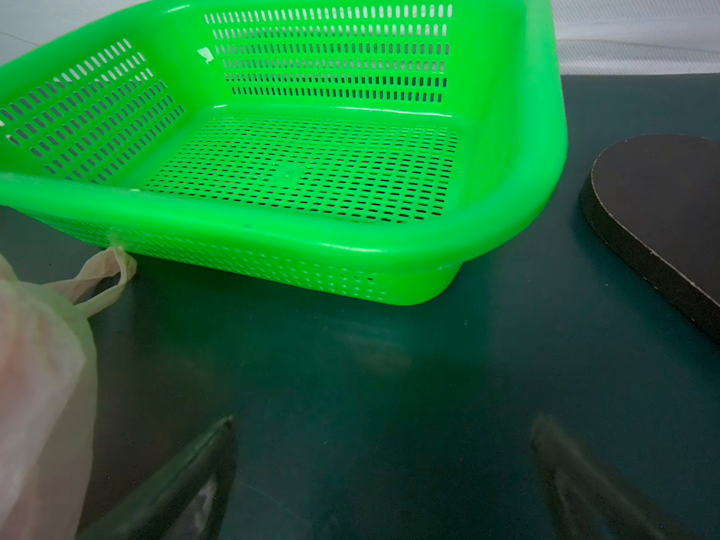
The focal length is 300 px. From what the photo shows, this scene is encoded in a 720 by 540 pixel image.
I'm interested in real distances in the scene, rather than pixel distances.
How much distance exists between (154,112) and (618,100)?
18.63 inches

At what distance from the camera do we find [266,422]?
0.548ft

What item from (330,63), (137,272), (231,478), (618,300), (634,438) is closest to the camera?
(231,478)

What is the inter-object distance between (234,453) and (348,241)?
0.235 ft

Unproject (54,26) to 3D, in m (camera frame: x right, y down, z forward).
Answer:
(-0.443, -0.330, 0.460)

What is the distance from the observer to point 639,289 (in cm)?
17.7

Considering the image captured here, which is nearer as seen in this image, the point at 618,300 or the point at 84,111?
the point at 618,300

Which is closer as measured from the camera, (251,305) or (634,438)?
(634,438)

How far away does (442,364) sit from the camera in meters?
0.17

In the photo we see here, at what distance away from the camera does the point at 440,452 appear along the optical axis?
0.15m

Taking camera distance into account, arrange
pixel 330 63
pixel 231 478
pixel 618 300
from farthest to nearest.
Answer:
pixel 330 63, pixel 618 300, pixel 231 478

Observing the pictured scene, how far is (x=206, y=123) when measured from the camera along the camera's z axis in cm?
36.0

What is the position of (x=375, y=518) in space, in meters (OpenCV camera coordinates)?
(0.007, 0.104, 0.137)

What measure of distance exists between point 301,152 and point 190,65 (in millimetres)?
167

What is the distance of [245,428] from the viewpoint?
0.17 meters

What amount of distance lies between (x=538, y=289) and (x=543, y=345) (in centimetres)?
3.6

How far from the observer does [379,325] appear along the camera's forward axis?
0.618 feet

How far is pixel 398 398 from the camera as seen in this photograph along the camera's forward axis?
0.537ft

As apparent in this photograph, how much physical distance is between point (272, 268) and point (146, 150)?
0.24 metres

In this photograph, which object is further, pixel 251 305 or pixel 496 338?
pixel 251 305

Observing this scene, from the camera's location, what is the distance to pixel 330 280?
6.85 inches

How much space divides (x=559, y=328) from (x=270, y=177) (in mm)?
253

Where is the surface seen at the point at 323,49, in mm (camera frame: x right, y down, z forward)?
(-36, -207, 304)
